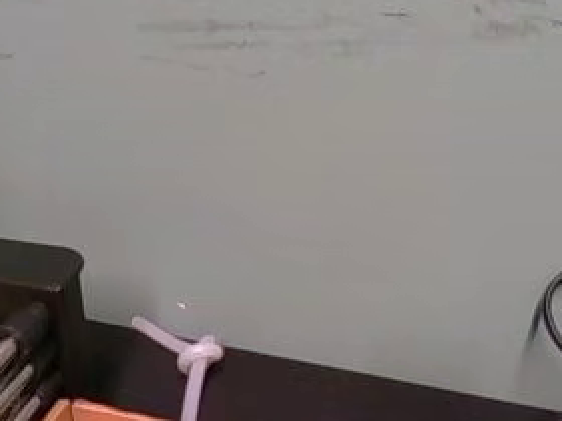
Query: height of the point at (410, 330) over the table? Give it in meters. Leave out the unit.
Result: 0.024
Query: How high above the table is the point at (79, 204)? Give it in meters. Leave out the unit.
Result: 0.063
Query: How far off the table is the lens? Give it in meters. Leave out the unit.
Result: 0.230
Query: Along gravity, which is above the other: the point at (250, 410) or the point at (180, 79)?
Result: point at (180, 79)
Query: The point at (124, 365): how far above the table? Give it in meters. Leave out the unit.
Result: 0.000
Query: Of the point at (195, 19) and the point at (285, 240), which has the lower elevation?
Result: point at (285, 240)
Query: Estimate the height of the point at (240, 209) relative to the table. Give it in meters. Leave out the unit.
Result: 0.074
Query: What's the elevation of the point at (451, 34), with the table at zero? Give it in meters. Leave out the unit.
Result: 0.162
